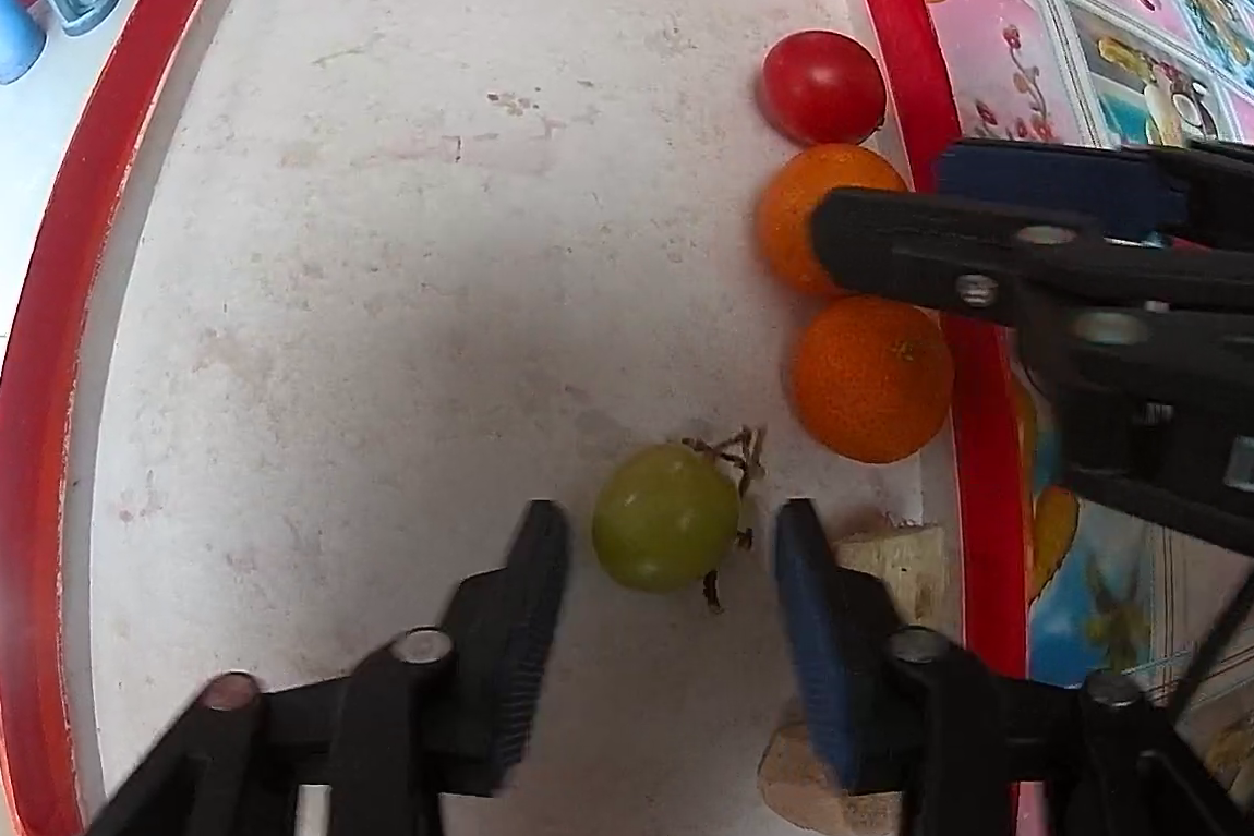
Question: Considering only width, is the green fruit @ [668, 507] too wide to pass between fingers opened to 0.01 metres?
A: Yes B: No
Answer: A

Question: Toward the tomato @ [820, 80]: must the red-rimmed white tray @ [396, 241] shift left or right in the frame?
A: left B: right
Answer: B

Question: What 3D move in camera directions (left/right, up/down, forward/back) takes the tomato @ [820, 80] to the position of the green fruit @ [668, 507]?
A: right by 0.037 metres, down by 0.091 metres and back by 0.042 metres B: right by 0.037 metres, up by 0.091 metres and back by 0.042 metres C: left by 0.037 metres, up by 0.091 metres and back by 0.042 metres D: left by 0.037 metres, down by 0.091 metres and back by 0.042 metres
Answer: D

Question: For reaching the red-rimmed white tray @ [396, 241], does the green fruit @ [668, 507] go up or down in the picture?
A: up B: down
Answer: A

